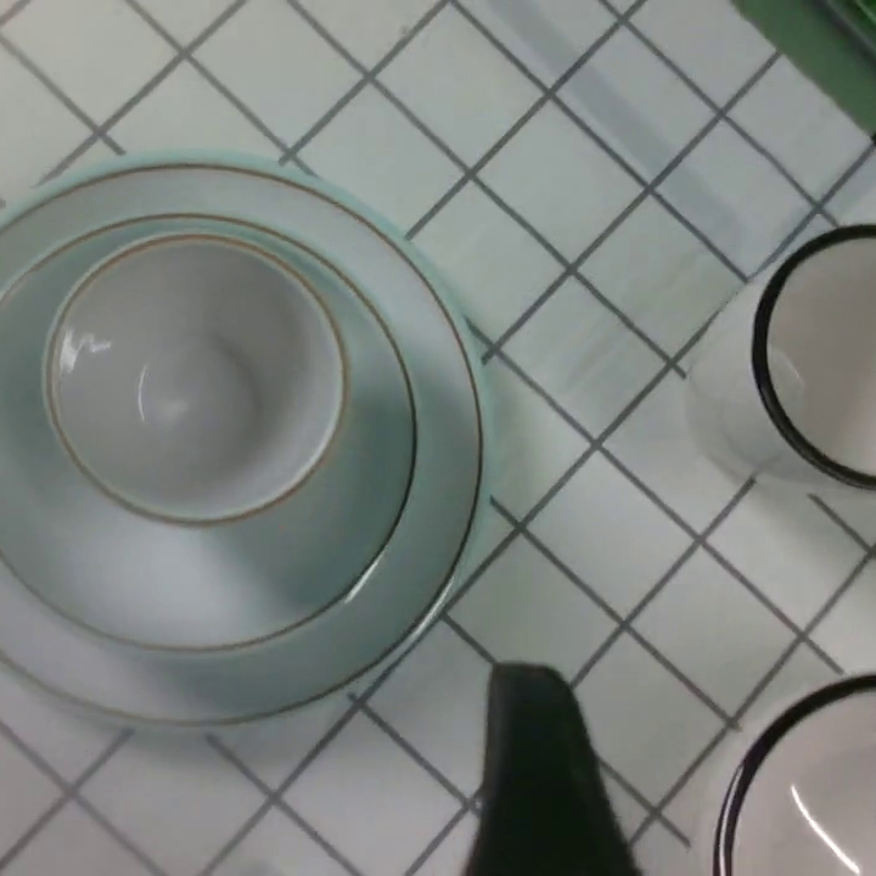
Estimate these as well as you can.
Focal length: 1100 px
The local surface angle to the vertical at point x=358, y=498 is 75 deg.
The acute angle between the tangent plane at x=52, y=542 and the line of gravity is 33 deg.
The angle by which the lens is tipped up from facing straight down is 16 deg.
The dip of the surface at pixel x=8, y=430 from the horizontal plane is 49 deg.
